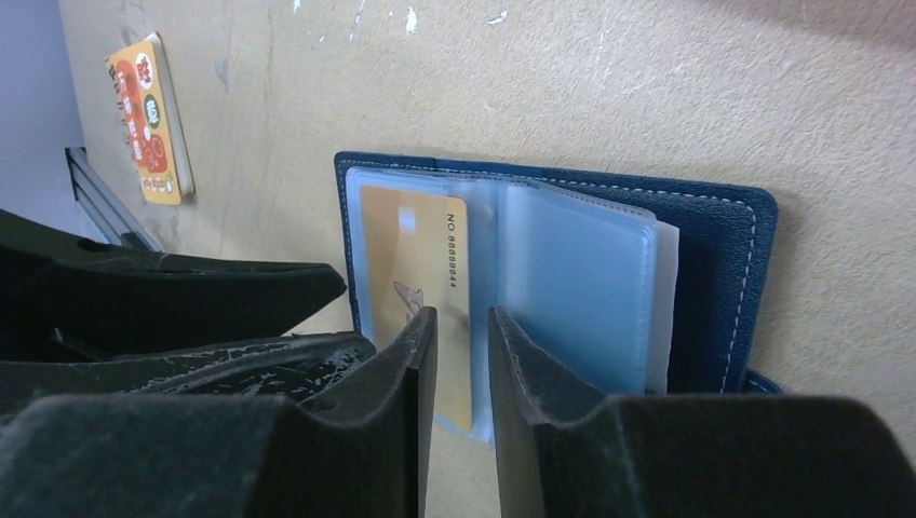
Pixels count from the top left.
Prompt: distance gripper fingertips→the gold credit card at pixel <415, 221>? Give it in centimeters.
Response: 3.6

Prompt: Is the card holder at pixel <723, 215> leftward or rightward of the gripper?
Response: right

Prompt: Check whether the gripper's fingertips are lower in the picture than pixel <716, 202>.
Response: yes

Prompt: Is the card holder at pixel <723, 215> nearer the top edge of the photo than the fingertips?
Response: yes

